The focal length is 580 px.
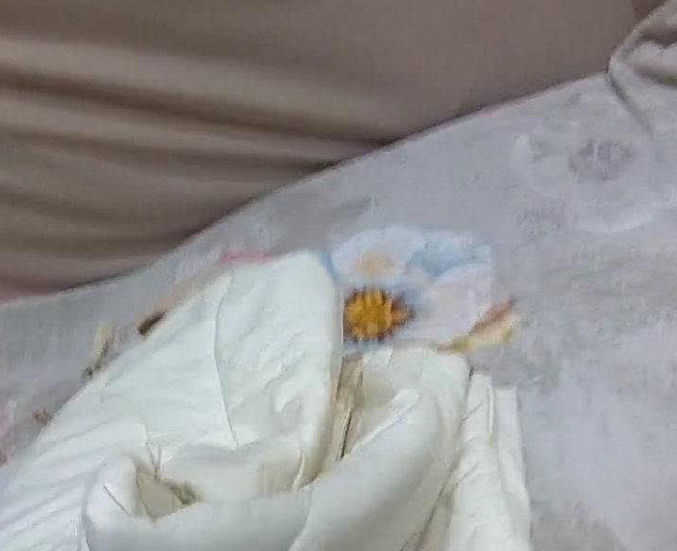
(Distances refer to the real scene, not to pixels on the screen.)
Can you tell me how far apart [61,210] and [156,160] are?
13.1 centimetres

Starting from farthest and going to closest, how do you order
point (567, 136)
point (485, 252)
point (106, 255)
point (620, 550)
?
point (106, 255) > point (567, 136) > point (485, 252) > point (620, 550)

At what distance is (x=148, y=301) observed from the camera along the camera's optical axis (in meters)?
0.60

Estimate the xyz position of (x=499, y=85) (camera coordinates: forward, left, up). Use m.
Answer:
(0.591, -0.179, 0.209)

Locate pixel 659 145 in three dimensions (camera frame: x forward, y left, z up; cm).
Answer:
(44.0, -28.0, 12.6)

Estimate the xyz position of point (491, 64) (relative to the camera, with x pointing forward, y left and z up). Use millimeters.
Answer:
(577, -169, 228)

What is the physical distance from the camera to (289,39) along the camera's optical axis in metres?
0.54

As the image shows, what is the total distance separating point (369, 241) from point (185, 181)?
0.788 ft

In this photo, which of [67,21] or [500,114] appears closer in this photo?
[67,21]

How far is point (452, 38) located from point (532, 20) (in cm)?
9.2

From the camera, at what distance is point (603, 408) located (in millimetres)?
296

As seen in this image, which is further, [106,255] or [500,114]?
[106,255]

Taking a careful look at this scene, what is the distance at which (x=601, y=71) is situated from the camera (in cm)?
57.6

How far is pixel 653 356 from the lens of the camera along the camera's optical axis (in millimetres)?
310

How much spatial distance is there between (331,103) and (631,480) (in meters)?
0.46

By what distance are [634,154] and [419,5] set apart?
24.2cm

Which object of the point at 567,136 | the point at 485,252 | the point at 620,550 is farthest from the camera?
the point at 567,136

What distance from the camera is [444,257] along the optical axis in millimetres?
454

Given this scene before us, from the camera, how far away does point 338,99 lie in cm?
58.5

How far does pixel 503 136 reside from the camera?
1.825 ft

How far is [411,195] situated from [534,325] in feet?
0.67

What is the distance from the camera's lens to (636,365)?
0.31 meters

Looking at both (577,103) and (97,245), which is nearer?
(577,103)
